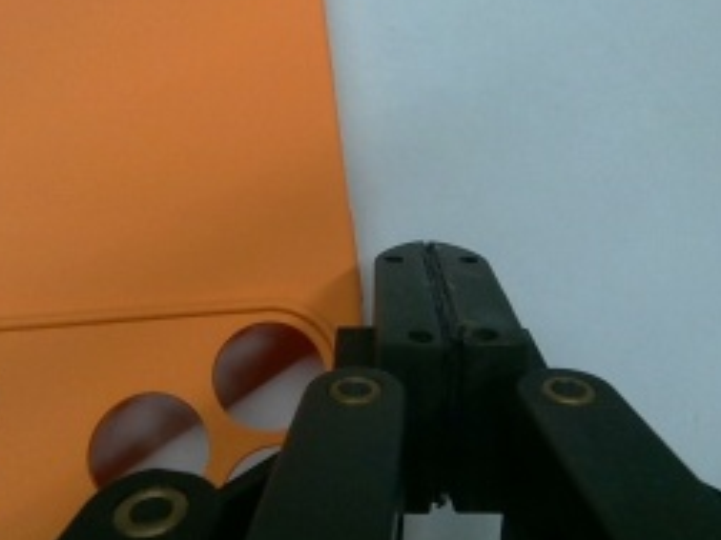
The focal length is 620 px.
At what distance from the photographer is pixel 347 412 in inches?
2.57

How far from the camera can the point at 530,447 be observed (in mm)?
65

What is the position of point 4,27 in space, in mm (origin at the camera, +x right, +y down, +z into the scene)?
(-65, -44, 117)

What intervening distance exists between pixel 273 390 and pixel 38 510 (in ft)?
0.128

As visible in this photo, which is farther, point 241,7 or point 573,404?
point 241,7

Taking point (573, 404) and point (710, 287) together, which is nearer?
point (573, 404)

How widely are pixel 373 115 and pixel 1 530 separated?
99mm

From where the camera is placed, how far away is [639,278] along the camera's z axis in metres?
0.126

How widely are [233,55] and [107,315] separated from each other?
0.055m

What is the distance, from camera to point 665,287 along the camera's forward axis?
126mm

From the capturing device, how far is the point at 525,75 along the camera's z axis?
14.2cm

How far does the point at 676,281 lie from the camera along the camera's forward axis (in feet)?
0.416

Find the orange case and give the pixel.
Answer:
(104,170)

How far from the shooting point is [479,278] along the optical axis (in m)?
0.093

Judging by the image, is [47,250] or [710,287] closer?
[47,250]

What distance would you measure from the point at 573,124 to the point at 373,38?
0.049 m

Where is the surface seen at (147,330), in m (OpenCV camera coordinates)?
(-0.034, 0.010, 0.100)

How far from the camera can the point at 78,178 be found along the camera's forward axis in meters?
0.109
